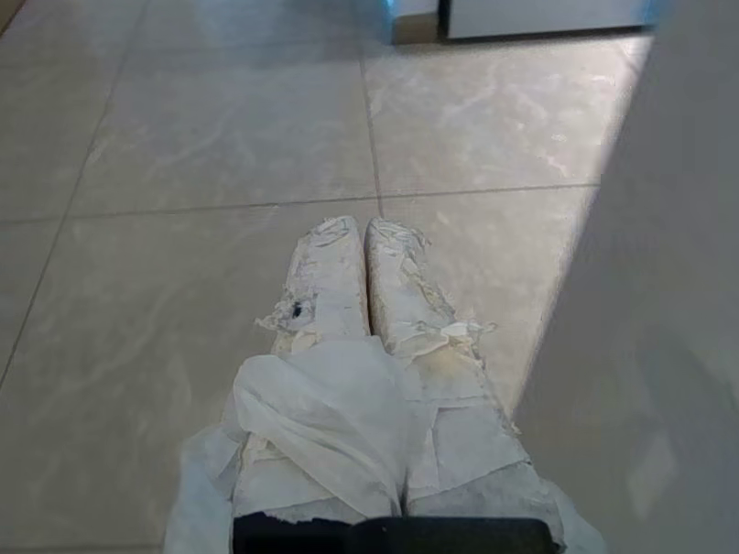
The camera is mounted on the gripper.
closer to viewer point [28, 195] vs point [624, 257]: Point [624, 257]
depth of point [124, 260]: 102.9 cm
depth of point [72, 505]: 74.4 cm
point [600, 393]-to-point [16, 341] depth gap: 58.4 cm
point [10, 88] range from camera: 142.1 cm
